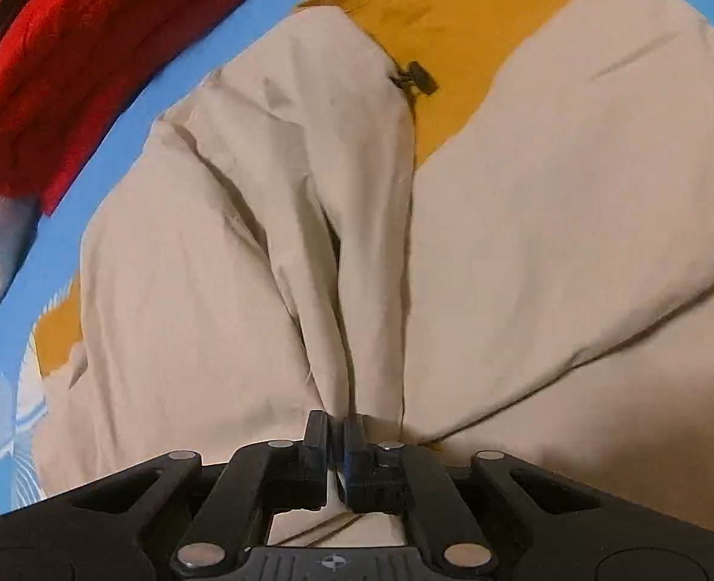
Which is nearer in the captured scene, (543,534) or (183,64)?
(543,534)

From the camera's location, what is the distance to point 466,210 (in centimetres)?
19.5

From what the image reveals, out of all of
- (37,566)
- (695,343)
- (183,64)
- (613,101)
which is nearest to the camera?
(37,566)

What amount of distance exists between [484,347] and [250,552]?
0.132m

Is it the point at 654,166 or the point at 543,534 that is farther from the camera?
the point at 654,166

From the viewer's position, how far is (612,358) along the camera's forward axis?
15.3 centimetres

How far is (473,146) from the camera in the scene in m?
0.204

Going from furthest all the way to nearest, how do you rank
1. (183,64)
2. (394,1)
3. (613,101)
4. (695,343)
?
1. (183,64)
2. (394,1)
3. (613,101)
4. (695,343)

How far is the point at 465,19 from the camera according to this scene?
0.248 meters

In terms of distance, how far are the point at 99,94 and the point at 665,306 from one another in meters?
0.733

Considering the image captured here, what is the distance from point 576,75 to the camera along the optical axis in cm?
18.2

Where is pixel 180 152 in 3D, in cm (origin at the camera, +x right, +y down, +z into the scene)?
(-10.3, -8.2, 24.4)

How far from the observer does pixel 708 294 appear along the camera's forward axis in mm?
138

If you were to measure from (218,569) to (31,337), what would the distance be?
0.628 m

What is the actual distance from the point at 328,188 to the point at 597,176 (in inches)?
4.73

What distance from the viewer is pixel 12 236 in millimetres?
652

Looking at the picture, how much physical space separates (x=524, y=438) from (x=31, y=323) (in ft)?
2.139

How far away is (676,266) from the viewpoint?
0.135m

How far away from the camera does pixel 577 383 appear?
15.6cm

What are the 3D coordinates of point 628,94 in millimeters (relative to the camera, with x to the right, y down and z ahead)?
(122, -90, 163)

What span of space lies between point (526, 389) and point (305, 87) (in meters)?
0.182

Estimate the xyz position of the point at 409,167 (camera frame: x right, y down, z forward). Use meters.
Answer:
(0.026, -0.061, 0.218)

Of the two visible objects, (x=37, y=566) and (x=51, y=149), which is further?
(x=51, y=149)
